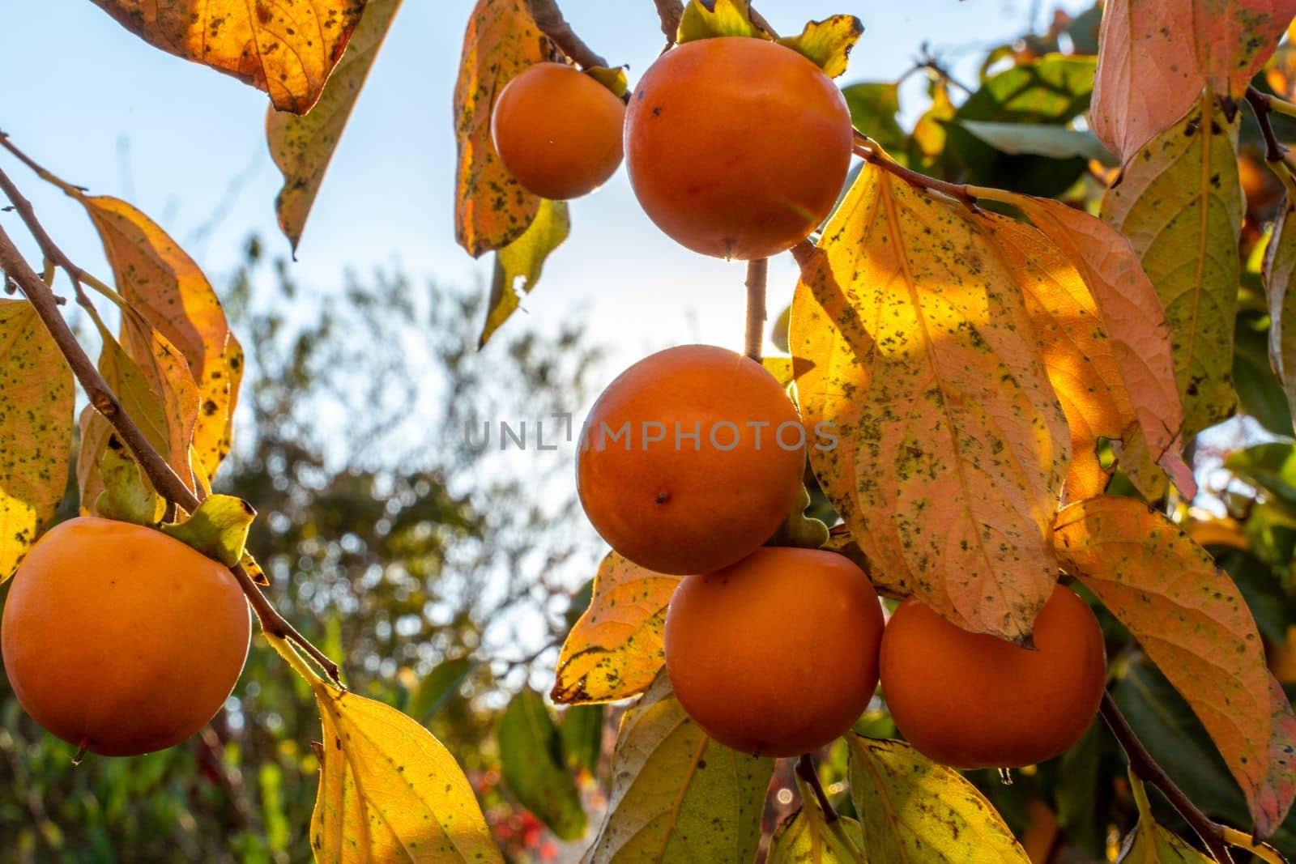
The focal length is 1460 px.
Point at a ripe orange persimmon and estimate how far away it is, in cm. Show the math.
Location: (995, 684)
Opposite edges: (883, 692), (1106, 676)
Apparent size = √((1106 − 883)² + (692 − 676)²) = 224 px
Real size ≈ 6.5 cm
Depth = focal length × real size / apparent size = 1460 × 6.5 / 224 = 42.4 cm
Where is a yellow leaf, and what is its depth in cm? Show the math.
Location: (933, 404)
Opposite edges: (863, 168), (999, 634)
Apparent size = √((999 − 863)² + (634 − 168)²) = 485 px
Real size ≈ 14.3 cm
Depth = focal length × real size / apparent size = 1460 × 14.3 / 485 = 43.0 cm
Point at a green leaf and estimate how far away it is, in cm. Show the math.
Location: (539, 766)
Opposite edges: (513, 697), (569, 840)
Apparent size = √((569 − 513)² + (840 − 697)²) = 154 px
Real size ≈ 9.1 cm
Depth = focal length × real size / apparent size = 1460 × 9.1 / 154 = 86.3 cm
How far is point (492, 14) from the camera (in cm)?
63.4
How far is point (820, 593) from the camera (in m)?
0.44
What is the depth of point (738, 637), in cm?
43.4
